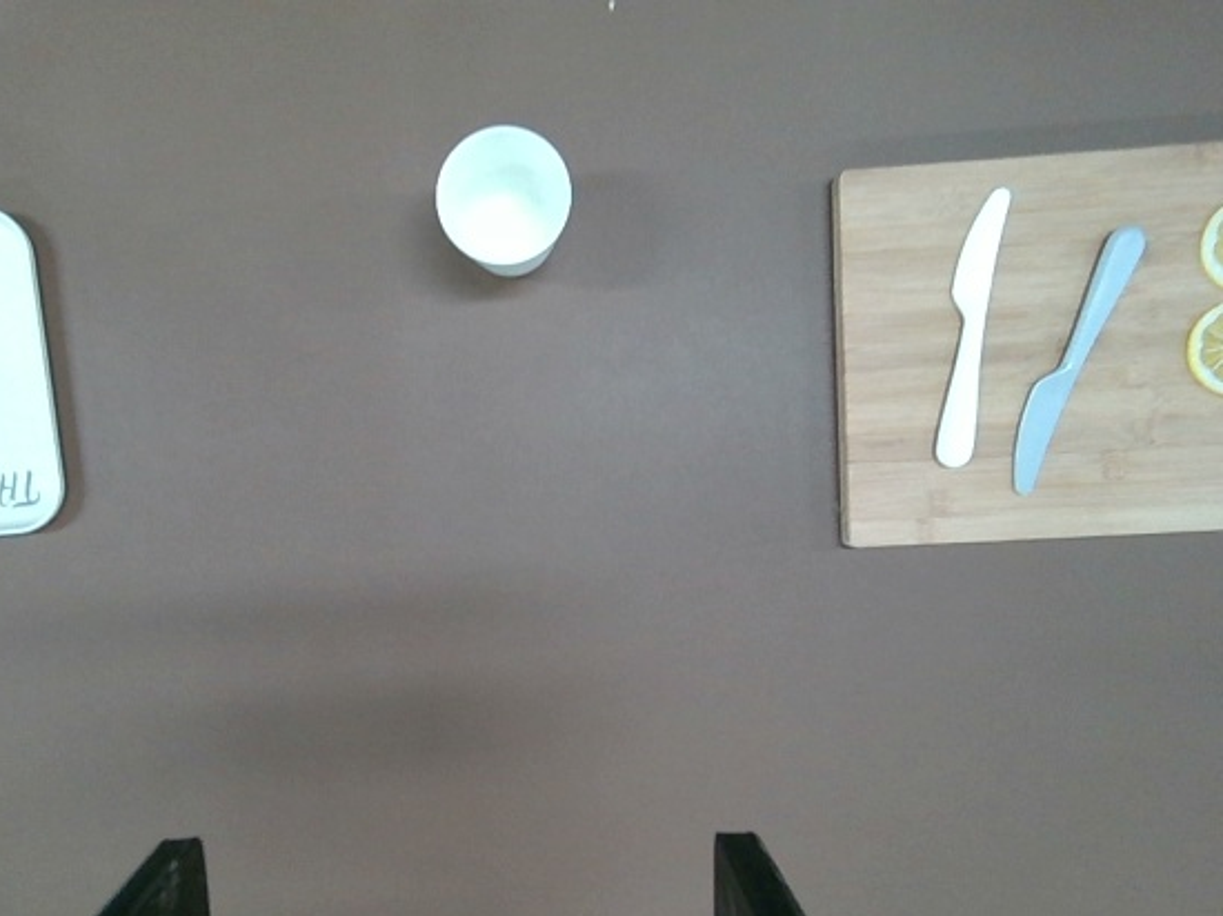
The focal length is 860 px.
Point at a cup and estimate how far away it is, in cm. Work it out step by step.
Pixel: (503, 183)
Opposite edges: (443, 163), (561, 230)
Size in the image = sqrt((561 - 443)^2 + (230 - 163)^2) = 136 px
Actual size ≈ 7.7 cm
Depth = focal length * actual size / size in the image = 860 * 7.7 / 136 = 48.7 cm
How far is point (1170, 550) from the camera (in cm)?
55.8
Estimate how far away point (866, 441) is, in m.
0.552
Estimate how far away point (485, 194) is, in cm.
52.1
